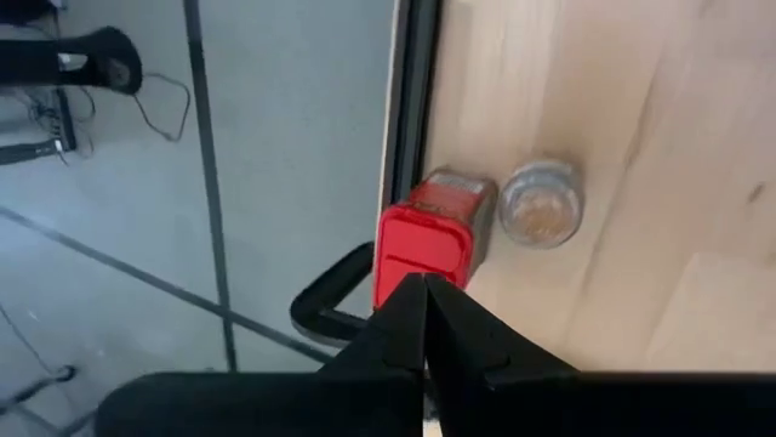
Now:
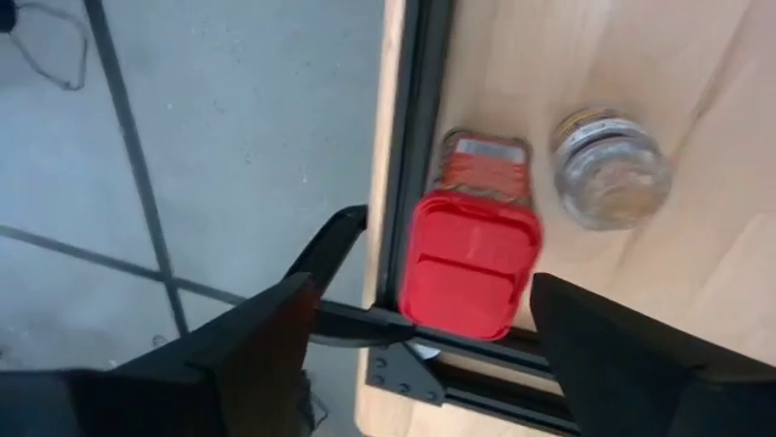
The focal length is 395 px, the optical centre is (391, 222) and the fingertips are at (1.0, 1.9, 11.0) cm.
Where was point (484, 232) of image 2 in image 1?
[426, 236]
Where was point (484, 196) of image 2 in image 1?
[431, 210]
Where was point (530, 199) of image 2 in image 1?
[468, 215]
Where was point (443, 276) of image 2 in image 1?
[398, 271]
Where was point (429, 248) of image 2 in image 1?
[390, 248]
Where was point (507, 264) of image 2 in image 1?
[444, 263]
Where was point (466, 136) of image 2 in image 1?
[443, 173]
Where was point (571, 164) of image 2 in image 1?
[507, 191]
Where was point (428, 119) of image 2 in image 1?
[413, 154]
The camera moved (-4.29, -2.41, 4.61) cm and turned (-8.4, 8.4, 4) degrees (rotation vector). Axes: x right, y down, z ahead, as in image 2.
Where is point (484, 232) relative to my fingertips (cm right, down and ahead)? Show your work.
Same point in image 1: (426, 236)
Lens distortion: small
Corrected for the turn = (426, 236) rotated by (8.4, -8.4, -4) degrees = (367, 177)
Disparity in x = 367 - 484 = -117 px
Pixels from centre = 367 - 391 = -24 px
Depth = (focal length * move right - pixels from centre * move ahead) / disparity = (395 * (-4.29) - (-24) * 4.61) / (-117) = (-1694.55 - (-110.64)) / (-117) = -1583.91 / (-117) = 13.5 cm
Right of the camera = (x - centre x) * depth / focal length = (484 - 391) * 13.5 / 395 = 3.2 cm
Down from the camera = (y - centre y) * depth / focal length = (232 - 222) * 13.5 / 395 = 0.3 cm
Offset = (right, down, depth) - fingertips = (3.2, 0.3, 13.5) - (1.0, 1.9, 11.0) = (2.2, -1.6, 2.5) cm
Between the fingers? no
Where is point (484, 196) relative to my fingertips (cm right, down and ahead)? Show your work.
Same point in image 1: (431, 210)
Lens distortion: small
Corrected for the turn = (431, 210) rotated by (8.4, -8.4, -4) degrees = (370, 151)
Disparity in x = 370 - 484 = -114 px
Pixels from centre = 370 - 391 = -21 px
Depth = (focal length * move right - pixels from centre * move ahead) / disparity = (395 * (-4.29) - (-21) * 4.61) / (-114) = (-1694.55 - (-96.81)) / (-114) = -1597.74 / (-114) = 14.0 cm
Right of the camera = (x - centre x) * depth / focal length = (484 - 391) * 14.0 / 395 = 3.3 cm
Down from the camera = (y - centre y) * depth / focal length = (196 - 222) * 14.0 / 395 = -0.9 cm
Offset = (right, down, depth) - fingertips = (3.3, -0.9, 14.0) - (1.0, 1.9, 11.0) = (2.3, -2.8, 3.0) cm
Between the fingers? no
